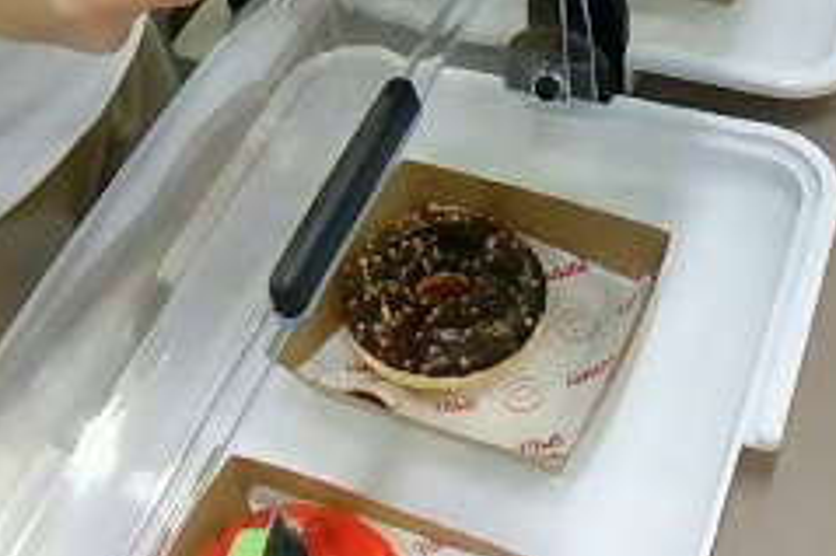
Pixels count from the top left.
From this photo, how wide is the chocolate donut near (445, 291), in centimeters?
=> 9.2 centimeters, roughly.
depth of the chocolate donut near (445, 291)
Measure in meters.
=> Depth: 0.564 meters.
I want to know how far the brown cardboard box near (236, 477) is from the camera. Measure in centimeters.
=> Somewhere near 50.9 centimeters.
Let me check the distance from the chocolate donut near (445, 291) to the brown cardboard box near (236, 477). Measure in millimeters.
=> About 125 millimeters apart.
